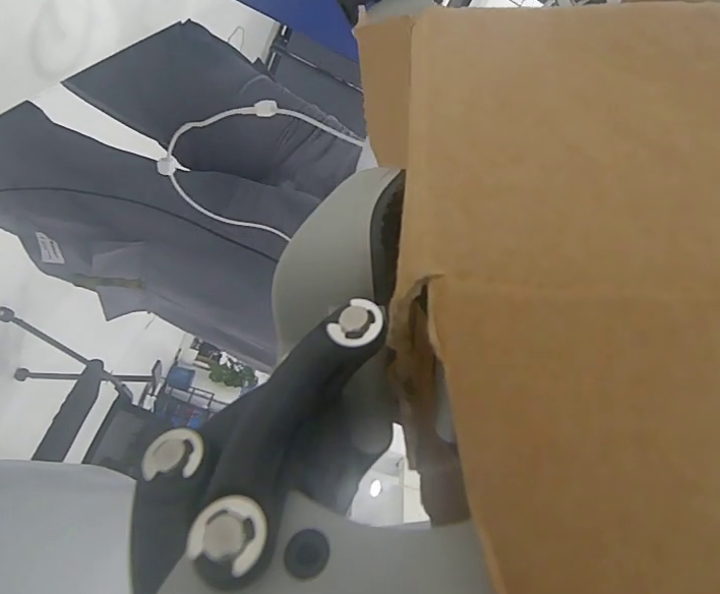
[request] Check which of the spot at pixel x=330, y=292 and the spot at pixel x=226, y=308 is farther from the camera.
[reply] spot at pixel x=226, y=308
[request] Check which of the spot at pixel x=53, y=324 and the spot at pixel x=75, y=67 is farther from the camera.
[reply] spot at pixel x=53, y=324
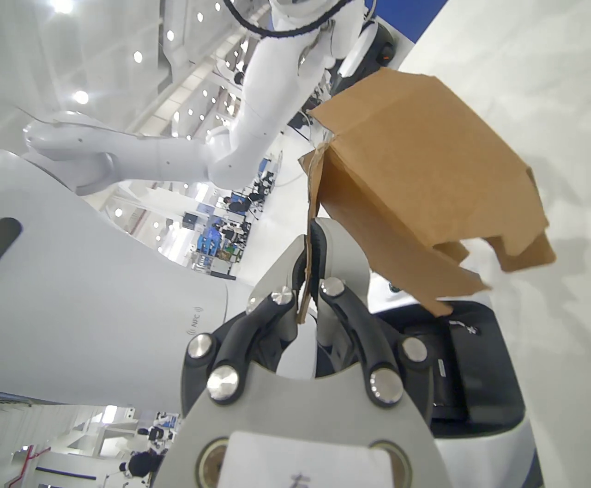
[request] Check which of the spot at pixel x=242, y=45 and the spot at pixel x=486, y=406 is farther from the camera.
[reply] spot at pixel x=242, y=45
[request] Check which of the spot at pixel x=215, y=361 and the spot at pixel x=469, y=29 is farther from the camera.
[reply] spot at pixel x=469, y=29
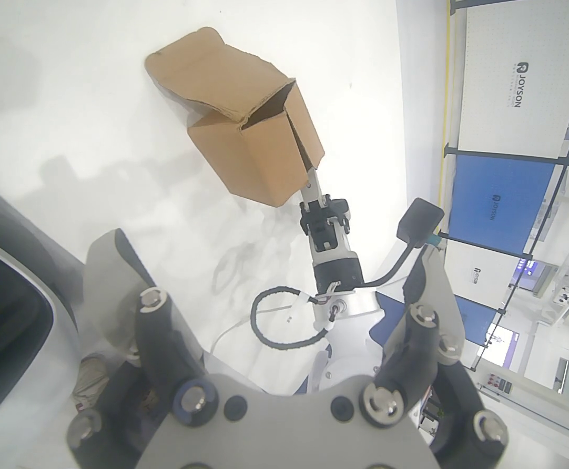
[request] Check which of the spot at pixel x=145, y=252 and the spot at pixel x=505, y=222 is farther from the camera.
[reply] spot at pixel x=505, y=222
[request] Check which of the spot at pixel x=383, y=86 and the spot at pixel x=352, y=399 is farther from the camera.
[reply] spot at pixel x=383, y=86
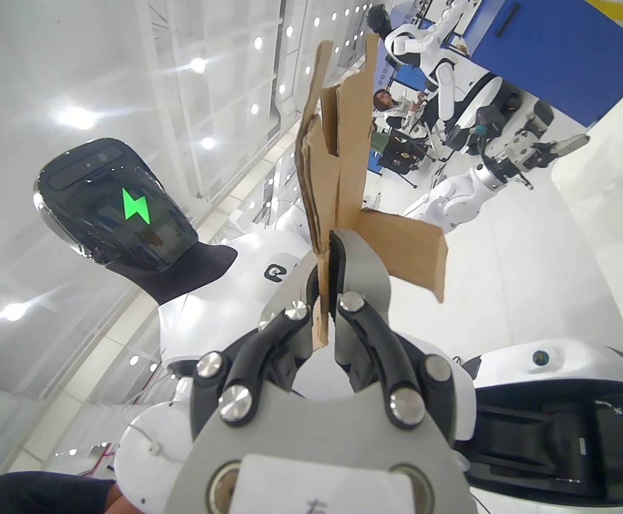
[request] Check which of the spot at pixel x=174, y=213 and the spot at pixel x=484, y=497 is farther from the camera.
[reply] spot at pixel x=484, y=497
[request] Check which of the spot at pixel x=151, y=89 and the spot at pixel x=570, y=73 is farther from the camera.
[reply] spot at pixel x=151, y=89
